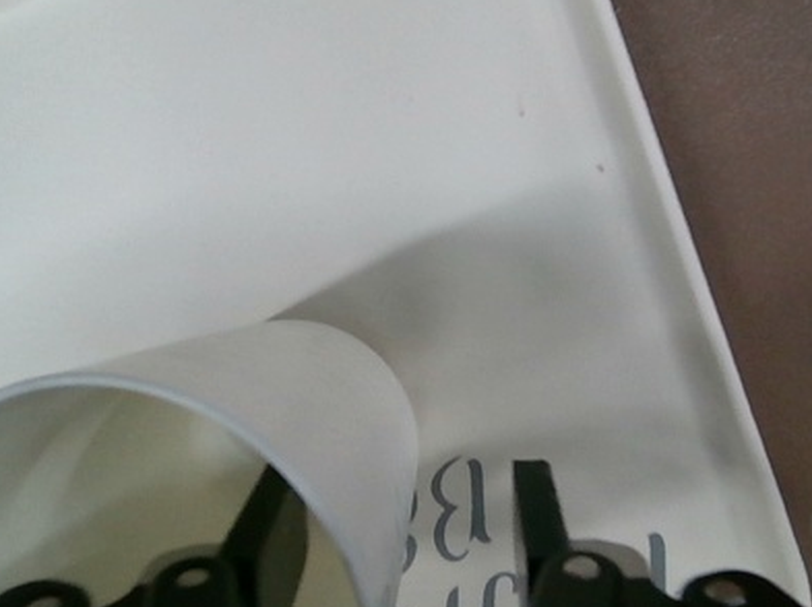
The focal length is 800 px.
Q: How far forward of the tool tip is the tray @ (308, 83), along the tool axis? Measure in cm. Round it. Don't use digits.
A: Three centimetres
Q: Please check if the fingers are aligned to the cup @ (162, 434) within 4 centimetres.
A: Nope
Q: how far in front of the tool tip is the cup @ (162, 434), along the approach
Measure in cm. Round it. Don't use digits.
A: Two centimetres
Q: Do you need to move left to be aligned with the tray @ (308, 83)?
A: Yep
